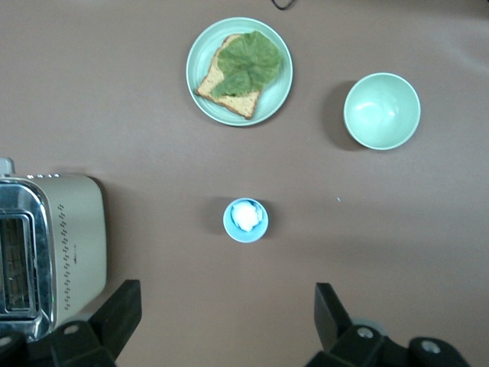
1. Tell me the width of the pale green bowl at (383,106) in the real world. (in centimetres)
13
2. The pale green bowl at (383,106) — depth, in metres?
0.56
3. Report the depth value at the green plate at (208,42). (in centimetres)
56
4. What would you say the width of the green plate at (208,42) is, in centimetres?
20
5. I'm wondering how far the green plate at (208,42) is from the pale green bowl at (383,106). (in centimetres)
35
